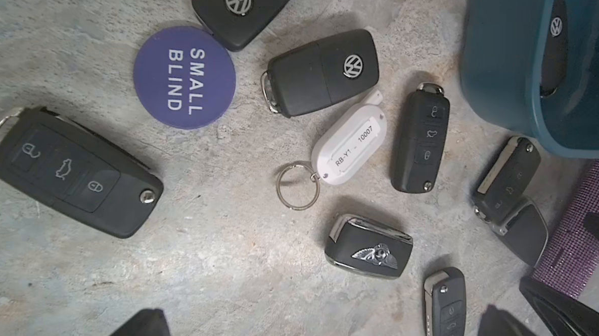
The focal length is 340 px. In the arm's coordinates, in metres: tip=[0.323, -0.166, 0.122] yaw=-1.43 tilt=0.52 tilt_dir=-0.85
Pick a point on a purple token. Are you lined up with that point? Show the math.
Purple token: at (184, 73)
Spot straight below the gripper: (242, 188)
Gap right in the image ≈ -0.026 m
Gap up in the image ≈ 0.061 m
Image right, in the arm's axes = (cos(yaw), sin(yaw)) = (cos(-1.43), sin(-1.43)) = (0.140, -0.990)
Image up, in the arm's axes = (-sin(yaw), cos(yaw)) = (0.990, 0.140)
Move = gap right * image right + gap up * image up = -0.026 * (0.140, -0.990) + 0.061 * (0.990, 0.140) = (0.057, 0.034) m
Goal = tip + move = (0.323, -0.166) + (0.057, 0.034) = (0.380, -0.132) m
Length of the move = sqrt(0.057^2 + 0.034^2) = 0.066 m
Lined up (within 0.02 m)? 0.066 >= 0.02, so no
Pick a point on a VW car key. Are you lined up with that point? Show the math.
VW car key: at (52, 158)
Spot straight below the gripper: (242, 188)
Gap right in the image ≈ -0.079 m
Gap up in the image ≈ 0.030 m
Image right, in the arm's axes = (cos(yaw), sin(yaw)) = (cos(-1.43), sin(-1.43)) = (0.140, -0.990)
Image up, in the arm's axes = (-sin(yaw), cos(yaw)) = (0.990, 0.140)
Move = gap right * image right + gap up * image up = -0.079 * (0.140, -0.990) + 0.030 * (0.990, 0.140) = (0.019, 0.082) m
Goal = tip + move = (0.323, -0.166) + (0.019, 0.082) = (0.342, -0.084) m
Length of the move = sqrt(0.019^2 + 0.082^2) = 0.084 m
Lined up (within 0.02 m)? 0.084 >= 0.02, so no
